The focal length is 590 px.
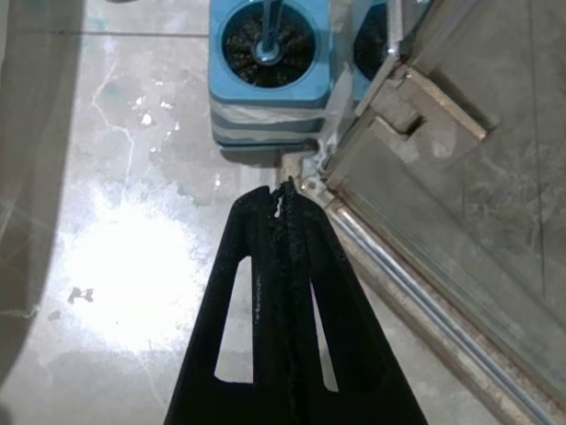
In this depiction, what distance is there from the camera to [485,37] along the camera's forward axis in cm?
27.8

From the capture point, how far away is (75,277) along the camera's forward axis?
0.59m

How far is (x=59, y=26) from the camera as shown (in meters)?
0.65

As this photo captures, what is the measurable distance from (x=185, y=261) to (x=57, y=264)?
131 mm

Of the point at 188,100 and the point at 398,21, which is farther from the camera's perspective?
the point at 188,100

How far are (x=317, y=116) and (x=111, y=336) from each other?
0.29 metres

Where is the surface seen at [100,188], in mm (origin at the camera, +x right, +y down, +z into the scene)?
(-191, -25, 612)

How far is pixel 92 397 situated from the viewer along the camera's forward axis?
0.56 m

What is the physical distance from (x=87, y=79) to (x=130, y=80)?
4.7cm

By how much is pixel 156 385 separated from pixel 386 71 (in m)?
0.39

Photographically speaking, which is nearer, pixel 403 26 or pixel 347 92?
pixel 403 26

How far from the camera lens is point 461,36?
0.29 metres

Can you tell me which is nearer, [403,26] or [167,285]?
[403,26]

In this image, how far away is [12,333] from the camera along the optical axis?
0.57 metres

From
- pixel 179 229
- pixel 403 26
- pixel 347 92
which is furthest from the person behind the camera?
pixel 179 229

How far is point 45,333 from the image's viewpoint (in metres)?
0.57

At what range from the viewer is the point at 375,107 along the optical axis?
37.2cm

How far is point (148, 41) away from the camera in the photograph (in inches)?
25.69

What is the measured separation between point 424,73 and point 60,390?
45.0cm

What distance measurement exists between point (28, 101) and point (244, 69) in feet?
0.91

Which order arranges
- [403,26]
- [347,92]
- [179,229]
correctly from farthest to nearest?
[179,229] → [347,92] → [403,26]

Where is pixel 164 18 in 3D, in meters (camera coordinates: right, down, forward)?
(-0.132, -0.213, 0.659)

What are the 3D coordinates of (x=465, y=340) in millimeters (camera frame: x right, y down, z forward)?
(174, 124, 595)
